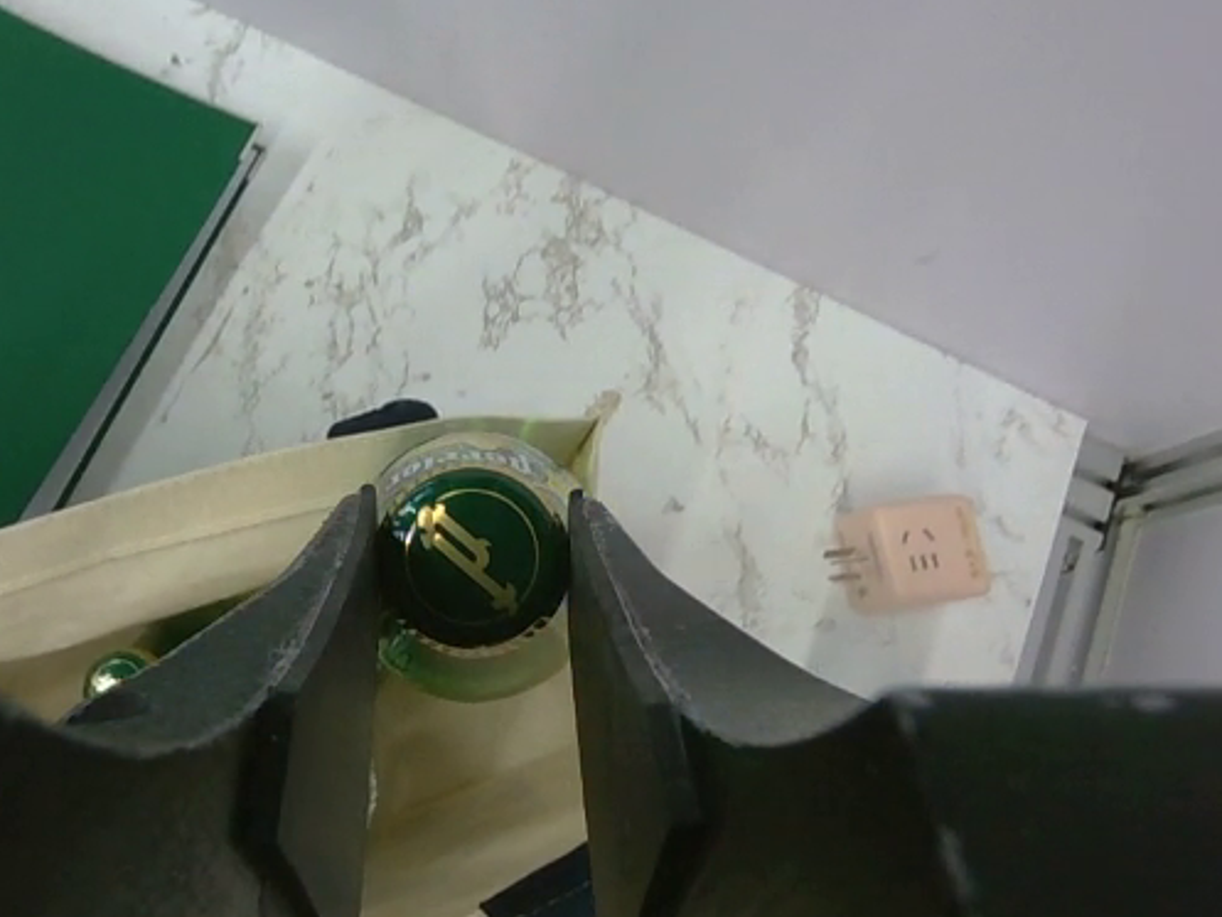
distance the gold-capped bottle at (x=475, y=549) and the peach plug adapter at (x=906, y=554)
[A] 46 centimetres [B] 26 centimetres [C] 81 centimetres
A

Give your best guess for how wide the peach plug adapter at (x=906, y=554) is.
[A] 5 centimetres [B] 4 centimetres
A

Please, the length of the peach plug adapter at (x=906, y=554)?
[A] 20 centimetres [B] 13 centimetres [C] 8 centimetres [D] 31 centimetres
C

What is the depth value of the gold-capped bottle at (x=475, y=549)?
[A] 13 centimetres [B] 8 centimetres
A

